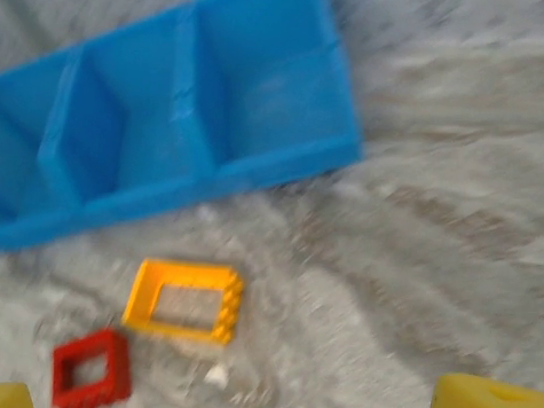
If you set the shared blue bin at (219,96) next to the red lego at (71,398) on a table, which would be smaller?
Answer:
The red lego.
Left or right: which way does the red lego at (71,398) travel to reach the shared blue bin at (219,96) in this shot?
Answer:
Right.
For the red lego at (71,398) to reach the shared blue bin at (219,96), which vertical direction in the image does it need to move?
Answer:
Up.
